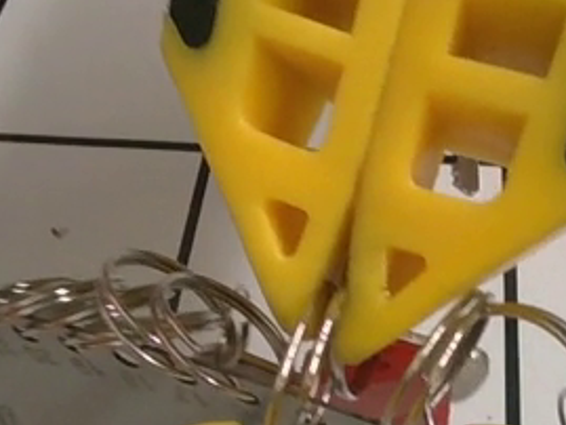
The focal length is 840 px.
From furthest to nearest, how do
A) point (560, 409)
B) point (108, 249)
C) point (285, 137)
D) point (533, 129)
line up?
point (108, 249)
point (560, 409)
point (285, 137)
point (533, 129)

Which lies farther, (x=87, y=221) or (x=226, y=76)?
(x=87, y=221)

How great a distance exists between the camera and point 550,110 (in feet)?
0.265

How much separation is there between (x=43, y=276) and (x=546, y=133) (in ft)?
0.694

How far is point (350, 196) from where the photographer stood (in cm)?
9.0

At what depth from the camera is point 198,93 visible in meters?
0.093

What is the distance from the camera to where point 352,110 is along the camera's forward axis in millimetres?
87

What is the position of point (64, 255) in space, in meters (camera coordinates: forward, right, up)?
(0.269, -0.068, -0.013)

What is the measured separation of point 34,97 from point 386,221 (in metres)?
0.245

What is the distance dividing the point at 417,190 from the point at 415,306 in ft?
0.043

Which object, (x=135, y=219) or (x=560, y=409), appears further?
(x=135, y=219)

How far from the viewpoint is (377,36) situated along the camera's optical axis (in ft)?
0.276

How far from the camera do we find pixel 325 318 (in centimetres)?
9.7

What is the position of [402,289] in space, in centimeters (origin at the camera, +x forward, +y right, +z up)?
(9.2, 1.3, -0.8)

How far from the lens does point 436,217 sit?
0.287 feet

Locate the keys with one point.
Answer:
[390,375]

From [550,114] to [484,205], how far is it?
0.012 meters

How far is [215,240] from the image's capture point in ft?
0.873
